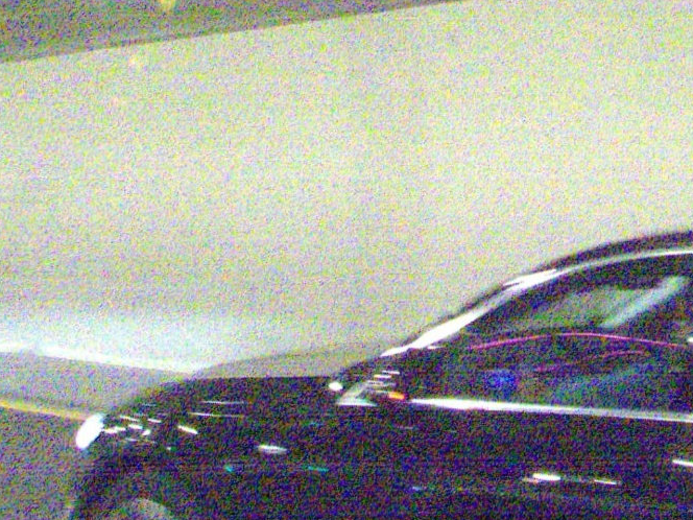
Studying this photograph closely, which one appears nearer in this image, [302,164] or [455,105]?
[455,105]

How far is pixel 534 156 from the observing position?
7.55 meters

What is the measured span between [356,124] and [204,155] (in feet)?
6.34

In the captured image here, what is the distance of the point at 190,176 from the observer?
10166 mm

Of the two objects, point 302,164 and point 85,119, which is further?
point 85,119

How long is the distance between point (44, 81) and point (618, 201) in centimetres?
671

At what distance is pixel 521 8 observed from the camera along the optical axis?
7.36m

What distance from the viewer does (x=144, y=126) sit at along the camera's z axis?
1048 cm

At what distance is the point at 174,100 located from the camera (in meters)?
10.1

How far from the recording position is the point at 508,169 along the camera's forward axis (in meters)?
7.72

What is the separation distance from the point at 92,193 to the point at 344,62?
3.69 metres

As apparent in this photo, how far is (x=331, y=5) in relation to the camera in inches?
336

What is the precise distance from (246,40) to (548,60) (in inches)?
121

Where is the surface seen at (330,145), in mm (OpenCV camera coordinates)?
(-111, -943, 8911)

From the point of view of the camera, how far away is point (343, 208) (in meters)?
8.90

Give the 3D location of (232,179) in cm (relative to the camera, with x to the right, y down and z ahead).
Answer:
(-101, -72, 978)

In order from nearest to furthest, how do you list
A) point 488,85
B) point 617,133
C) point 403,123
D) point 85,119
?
point 617,133 < point 488,85 < point 403,123 < point 85,119

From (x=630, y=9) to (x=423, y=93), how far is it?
6.43 ft

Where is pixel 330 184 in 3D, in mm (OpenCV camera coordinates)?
(-112, -630, 8977)

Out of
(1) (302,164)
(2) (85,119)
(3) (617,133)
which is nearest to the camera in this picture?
(3) (617,133)

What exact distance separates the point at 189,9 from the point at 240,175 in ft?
4.90

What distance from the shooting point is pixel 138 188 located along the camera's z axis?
1069 cm
